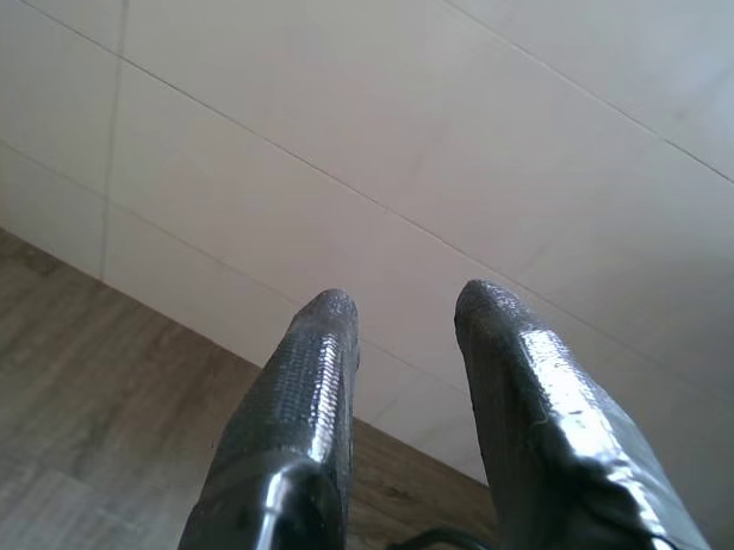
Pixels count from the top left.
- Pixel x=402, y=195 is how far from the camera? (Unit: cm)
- About 62.5 centimetres
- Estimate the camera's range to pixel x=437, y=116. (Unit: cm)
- About 54.2 centimetres
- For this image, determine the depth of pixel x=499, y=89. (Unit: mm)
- About 507 millimetres
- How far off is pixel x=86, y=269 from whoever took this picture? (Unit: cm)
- About 92.1 centimetres
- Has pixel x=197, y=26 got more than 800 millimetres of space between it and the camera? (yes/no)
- No
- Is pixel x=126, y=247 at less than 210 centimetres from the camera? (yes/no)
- Yes
